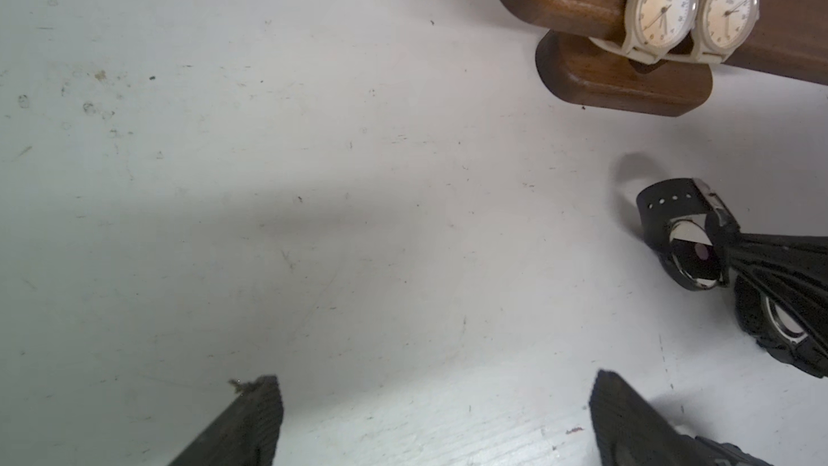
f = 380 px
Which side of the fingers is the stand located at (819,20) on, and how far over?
Right 20.1 cm.
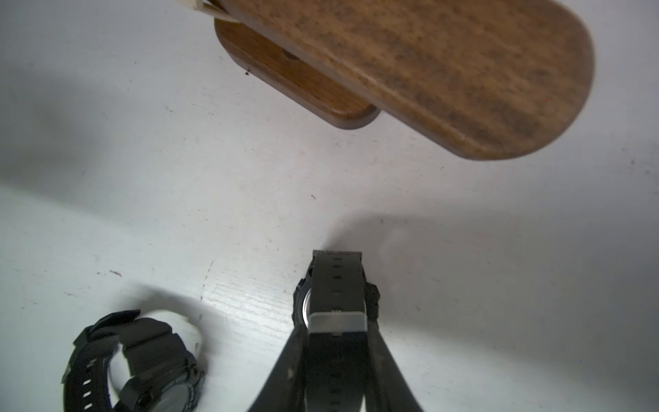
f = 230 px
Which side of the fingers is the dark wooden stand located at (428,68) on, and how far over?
Right 3.4 cm.
